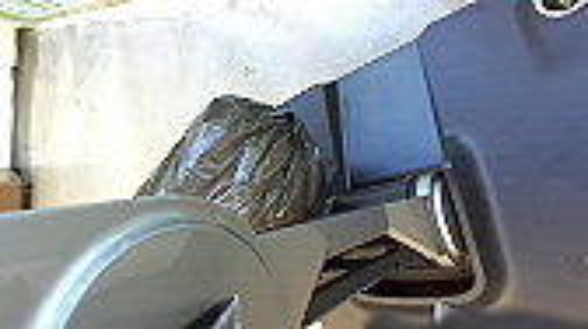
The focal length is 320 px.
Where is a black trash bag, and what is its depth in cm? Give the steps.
Position in the image: (243, 162)
Edge pixels: (178, 142), (323, 185)
Size in pixels = √((323 − 178)² + (185 − 142)²) = 151 px
Physical size ≈ 19.5 cm
Depth = focal length × physical size ÷ size in pixels = 320 × 19.5 ÷ 151 = 41.3 cm
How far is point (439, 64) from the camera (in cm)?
47.4
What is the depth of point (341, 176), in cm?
60.5
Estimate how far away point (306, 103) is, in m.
0.650
